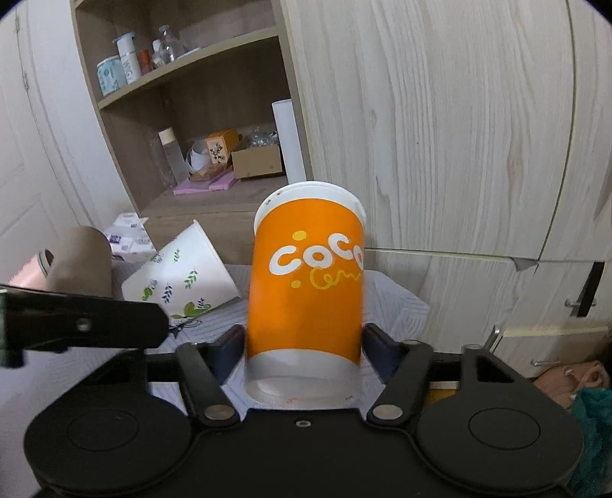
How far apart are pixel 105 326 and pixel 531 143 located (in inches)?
17.56

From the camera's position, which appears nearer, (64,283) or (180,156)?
(64,283)

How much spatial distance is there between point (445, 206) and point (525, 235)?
0.151m

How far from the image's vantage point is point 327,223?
0.168 metres

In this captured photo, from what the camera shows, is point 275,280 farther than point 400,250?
No

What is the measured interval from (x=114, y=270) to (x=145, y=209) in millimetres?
447

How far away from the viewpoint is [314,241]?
15.9 centimetres

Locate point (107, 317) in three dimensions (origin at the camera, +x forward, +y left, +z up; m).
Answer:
(0.081, 0.067, -0.018)

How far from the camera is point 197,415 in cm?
5.4

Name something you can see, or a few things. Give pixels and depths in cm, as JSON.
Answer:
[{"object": "toppled orange cup", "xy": [306, 283], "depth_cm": 14.2}]

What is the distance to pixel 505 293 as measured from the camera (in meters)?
0.421

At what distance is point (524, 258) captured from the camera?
14.46 inches

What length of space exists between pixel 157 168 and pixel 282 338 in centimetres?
72.8

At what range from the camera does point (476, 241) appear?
1.245 ft

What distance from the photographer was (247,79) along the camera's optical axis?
61.0 cm

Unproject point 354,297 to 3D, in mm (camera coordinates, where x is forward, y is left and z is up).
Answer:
(147, -27, -16)

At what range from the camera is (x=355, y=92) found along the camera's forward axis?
29.8cm

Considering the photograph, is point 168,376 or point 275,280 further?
point 275,280
